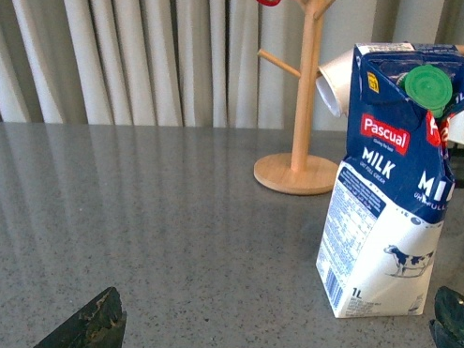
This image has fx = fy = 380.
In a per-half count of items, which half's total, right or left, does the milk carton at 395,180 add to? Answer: right
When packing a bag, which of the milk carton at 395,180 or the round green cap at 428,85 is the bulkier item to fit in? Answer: the milk carton
